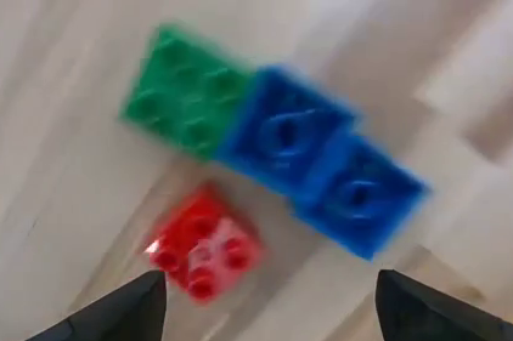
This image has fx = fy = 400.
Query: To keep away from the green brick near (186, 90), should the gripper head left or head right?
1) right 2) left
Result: 1)
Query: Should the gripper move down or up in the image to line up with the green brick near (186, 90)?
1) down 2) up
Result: 2)
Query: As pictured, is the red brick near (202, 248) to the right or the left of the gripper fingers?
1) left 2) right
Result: 1)
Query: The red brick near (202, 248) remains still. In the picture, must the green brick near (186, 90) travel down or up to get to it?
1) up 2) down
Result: 2)
